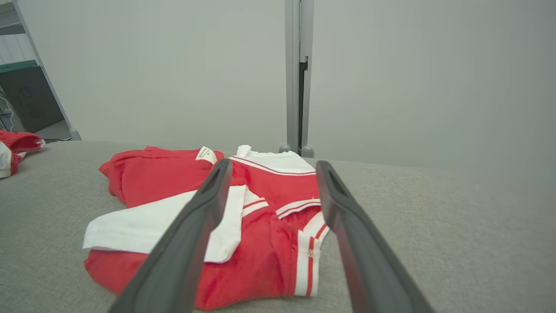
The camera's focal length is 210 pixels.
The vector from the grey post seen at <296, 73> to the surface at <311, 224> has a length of 45 centimetres.
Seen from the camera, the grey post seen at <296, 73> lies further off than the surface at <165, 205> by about 37 centimetres.
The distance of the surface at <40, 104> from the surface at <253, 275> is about 228 centimetres.
